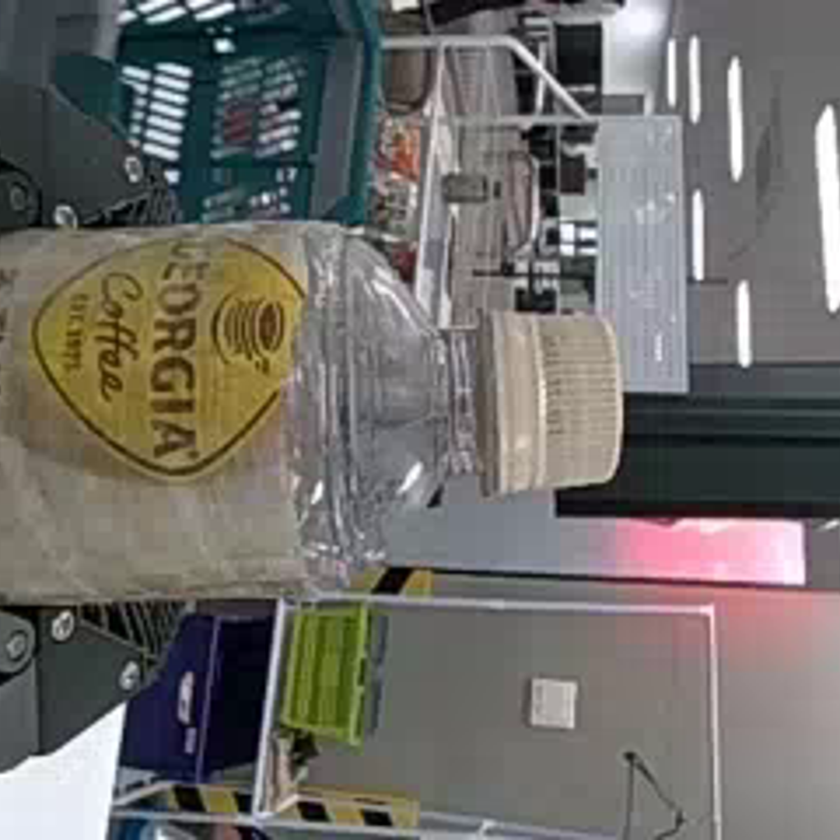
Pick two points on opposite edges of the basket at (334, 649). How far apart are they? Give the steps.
Real size ≈ 22.4 cm
Opposite edges: (289, 667), (376, 677)
Apparent size = √((376 - 289)² + (677 - 667)²) = 88 px
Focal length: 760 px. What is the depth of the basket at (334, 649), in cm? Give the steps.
Distance = focal length × real size / apparent size = 760 × 22.4 / 88 = 193.5 cm
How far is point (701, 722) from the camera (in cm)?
206.2
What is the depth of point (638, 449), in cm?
157.3
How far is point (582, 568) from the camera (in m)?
2.231
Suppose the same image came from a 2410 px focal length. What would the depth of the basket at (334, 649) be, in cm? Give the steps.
Distance = focal length × real size / apparent size = 2410 × 22.4 / 88 = 613.5 cm
